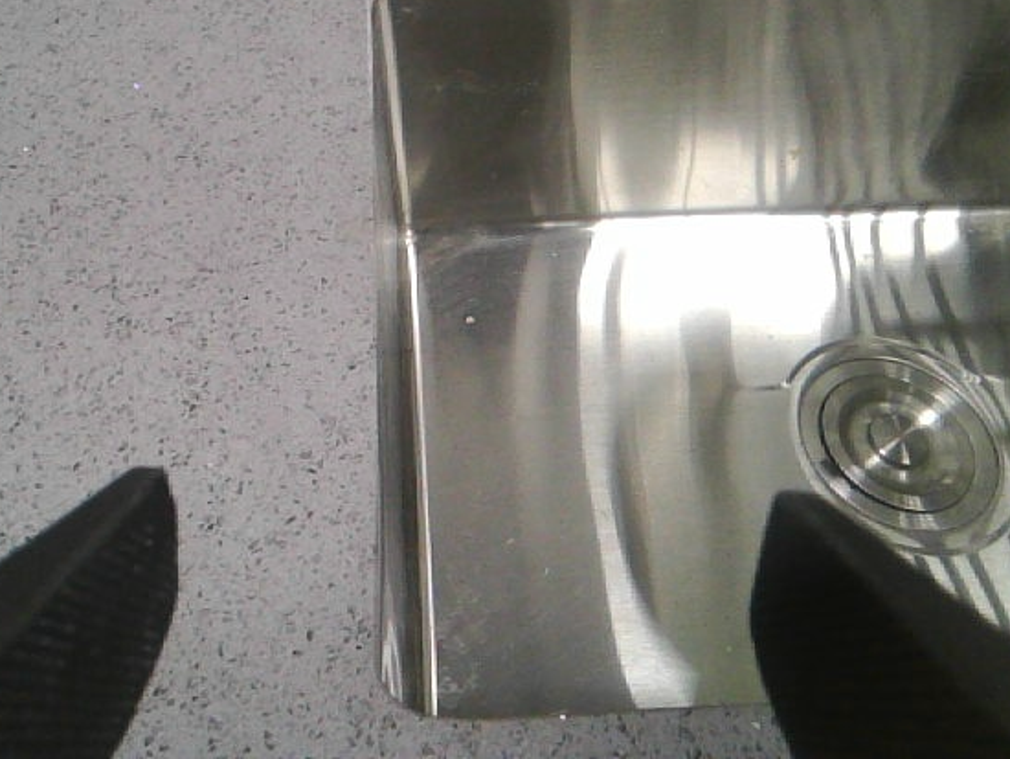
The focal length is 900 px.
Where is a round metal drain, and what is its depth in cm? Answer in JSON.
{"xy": [897, 436], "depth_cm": 51.9}
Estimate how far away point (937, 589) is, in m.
0.090
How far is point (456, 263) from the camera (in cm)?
57.9
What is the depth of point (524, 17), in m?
0.470
